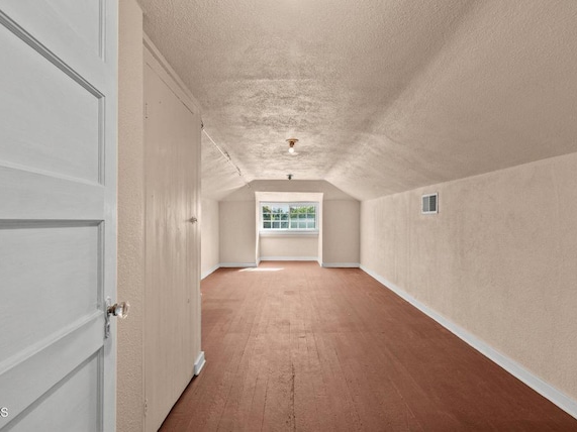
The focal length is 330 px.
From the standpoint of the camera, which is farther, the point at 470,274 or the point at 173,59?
the point at 470,274

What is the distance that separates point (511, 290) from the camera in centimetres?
258

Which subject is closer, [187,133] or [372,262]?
[187,133]

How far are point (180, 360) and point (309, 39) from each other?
2096mm

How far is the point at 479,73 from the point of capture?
1.71m

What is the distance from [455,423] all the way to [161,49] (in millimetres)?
2699

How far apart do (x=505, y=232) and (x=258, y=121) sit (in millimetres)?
2296

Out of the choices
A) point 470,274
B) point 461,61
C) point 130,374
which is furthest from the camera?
point 470,274

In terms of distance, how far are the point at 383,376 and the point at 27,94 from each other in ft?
8.80

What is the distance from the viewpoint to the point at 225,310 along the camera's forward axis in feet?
14.3

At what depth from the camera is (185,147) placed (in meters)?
2.31

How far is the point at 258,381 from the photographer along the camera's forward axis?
8.08ft

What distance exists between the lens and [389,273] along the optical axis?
19.0 feet

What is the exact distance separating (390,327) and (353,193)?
4045mm

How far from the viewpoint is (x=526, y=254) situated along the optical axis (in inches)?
95.4

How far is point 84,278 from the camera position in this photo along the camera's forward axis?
0.85 metres

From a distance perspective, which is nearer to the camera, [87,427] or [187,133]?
[87,427]

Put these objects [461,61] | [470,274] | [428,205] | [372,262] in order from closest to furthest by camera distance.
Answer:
[461,61]
[470,274]
[428,205]
[372,262]

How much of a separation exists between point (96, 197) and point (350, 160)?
4.12 metres

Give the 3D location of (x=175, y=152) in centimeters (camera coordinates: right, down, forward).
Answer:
(-72, -40, 210)

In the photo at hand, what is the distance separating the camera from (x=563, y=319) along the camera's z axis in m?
2.08

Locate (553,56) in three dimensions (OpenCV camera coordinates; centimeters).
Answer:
(112, -68, 140)

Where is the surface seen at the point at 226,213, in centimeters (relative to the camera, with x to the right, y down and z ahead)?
(-155, -6, 835)
